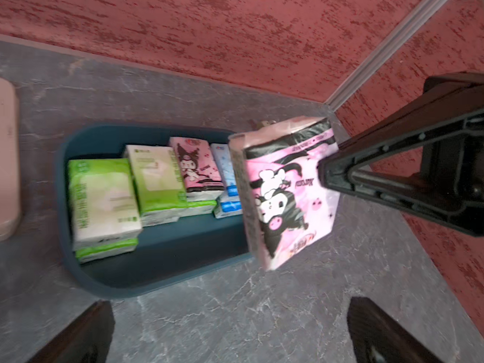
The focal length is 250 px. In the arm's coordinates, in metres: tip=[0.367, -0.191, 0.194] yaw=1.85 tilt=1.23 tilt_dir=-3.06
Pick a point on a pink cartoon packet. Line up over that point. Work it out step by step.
Pink cartoon packet: at (289, 206)
Going straight down, the gripper lands at: (128, 361)
Offset right in the image ≈ 0.029 m
Offset up in the image ≈ 0.048 m
Image right, in the arm's axes = (cos(yaw), sin(yaw)) = (cos(1.85), sin(1.85)) = (-0.276, 0.961)
Image up, in the arm's axes = (-sin(yaw), cos(yaw)) = (-0.961, -0.276)
Move = offset right * image right + offset up * image up = 0.029 * (-0.276, 0.961) + 0.048 * (-0.961, -0.276) = (-0.054, 0.015) m
Goal = tip + move = (0.367, -0.191) + (-0.054, 0.015) = (0.313, -0.176) m
Distance to move = sqrt((-0.054)^2 + 0.015^2) = 0.056 m
Lined up to begin with (within 0.02 m)? 0.056 >= 0.02, so no
